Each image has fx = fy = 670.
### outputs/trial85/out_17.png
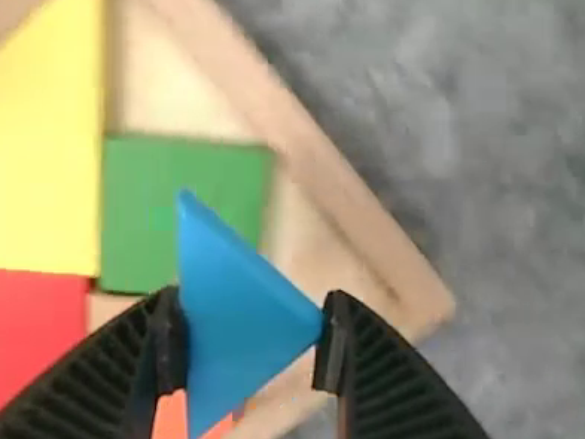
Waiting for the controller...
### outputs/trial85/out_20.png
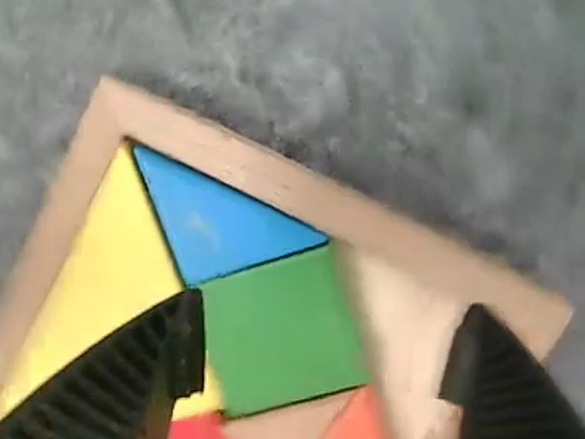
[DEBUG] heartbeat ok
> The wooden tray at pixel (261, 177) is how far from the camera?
16 cm
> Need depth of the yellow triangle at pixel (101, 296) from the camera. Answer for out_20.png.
16 cm
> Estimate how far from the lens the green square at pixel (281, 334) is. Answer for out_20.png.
16 cm
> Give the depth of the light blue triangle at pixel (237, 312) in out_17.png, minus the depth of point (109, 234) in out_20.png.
-5 cm
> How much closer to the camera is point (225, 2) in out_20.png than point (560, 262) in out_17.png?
3 cm
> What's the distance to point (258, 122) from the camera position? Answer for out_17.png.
15 cm
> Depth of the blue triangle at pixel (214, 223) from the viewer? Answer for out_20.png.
16 cm
